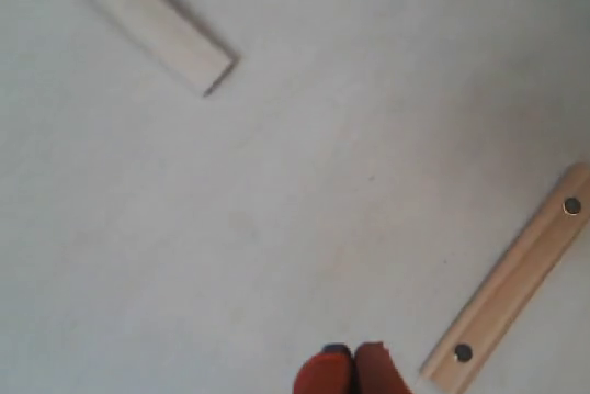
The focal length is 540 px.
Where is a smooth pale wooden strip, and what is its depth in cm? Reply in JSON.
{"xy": [512, 282], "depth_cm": 22.8}
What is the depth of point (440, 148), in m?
0.24
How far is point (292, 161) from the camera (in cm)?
23.1
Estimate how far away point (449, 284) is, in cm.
22.8
